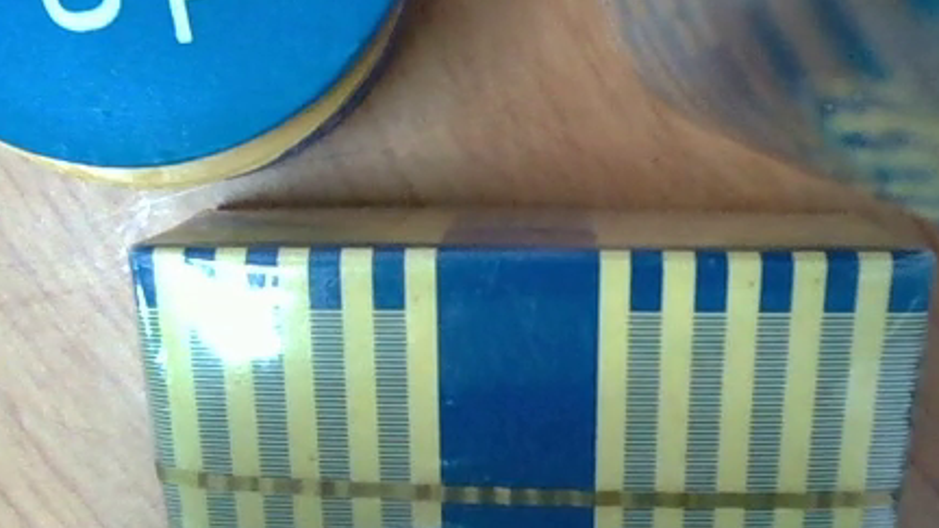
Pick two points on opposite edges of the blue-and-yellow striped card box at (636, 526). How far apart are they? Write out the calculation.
True size ≈ 5.9 cm
Edge pixels: (170, 526), (892, 526)
Size in the image = 892 − 170 = 722 px
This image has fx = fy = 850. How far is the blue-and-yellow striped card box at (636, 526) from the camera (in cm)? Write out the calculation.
Distance = focal length × true size ÷ size in the image = 850 × 5.9 ÷ 722 = 6.9 cm
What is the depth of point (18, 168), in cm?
8.6
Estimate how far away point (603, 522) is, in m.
0.068
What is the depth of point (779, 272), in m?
0.062
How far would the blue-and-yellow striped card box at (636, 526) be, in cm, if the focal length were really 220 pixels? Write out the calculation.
Distance = focal length × true size ÷ size in the image = 220 × 5.9 ÷ 722 = 1.8 cm
